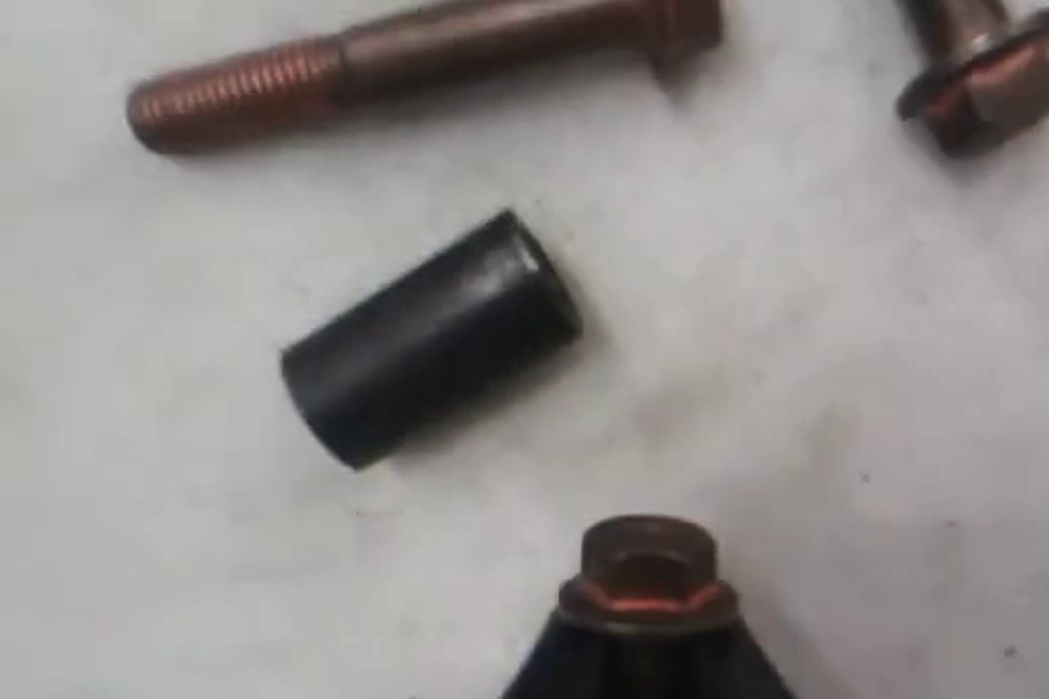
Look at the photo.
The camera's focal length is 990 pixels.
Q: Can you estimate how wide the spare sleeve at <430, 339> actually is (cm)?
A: 1.8 centimeters.
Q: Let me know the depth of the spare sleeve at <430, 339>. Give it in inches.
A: 5.0 inches.
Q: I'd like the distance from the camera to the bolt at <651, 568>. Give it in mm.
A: 106 millimeters.
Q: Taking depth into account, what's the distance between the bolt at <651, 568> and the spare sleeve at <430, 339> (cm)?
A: 4.4 centimeters.
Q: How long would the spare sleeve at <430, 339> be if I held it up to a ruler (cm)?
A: 3.7 centimeters.
